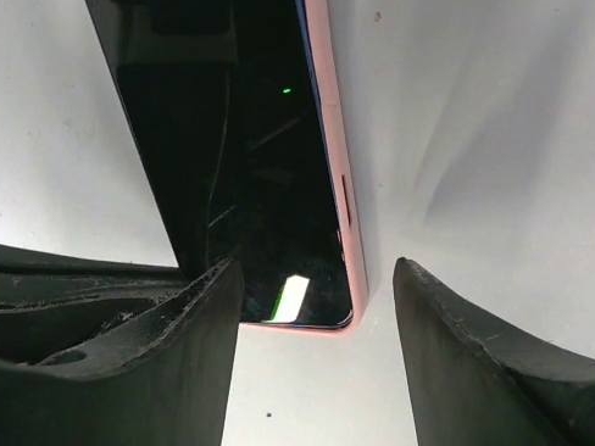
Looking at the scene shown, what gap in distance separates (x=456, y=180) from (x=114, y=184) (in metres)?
0.149

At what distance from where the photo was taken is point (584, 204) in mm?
135

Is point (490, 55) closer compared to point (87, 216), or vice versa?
point (490, 55)

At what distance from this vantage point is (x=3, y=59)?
0.718 feet

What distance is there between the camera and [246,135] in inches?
6.18

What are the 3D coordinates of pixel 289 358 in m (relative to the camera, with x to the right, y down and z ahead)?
(-0.004, 0.059, 0.213)

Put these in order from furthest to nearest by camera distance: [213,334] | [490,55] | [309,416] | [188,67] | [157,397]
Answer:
[309,416] > [188,67] > [490,55] > [213,334] > [157,397]

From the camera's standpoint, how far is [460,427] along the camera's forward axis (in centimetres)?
7.8

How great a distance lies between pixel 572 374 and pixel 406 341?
84 mm

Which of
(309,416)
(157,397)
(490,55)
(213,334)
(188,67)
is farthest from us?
(309,416)

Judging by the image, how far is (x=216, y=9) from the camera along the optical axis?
0.141 m

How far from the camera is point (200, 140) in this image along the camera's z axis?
16.4 cm

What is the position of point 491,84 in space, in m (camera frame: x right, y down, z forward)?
(0.056, -0.040, 0.134)

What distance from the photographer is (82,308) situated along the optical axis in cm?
15.5

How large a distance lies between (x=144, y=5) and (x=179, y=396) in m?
0.119

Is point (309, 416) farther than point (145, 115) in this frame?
Yes

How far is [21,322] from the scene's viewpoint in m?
0.143

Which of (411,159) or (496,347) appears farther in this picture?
(411,159)

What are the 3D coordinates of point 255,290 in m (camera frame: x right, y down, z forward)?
(-0.016, 0.025, 0.186)

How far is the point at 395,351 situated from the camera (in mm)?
186

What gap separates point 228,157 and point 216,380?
7.7 cm

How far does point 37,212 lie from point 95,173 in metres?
0.055

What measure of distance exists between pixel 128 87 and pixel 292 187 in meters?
0.065
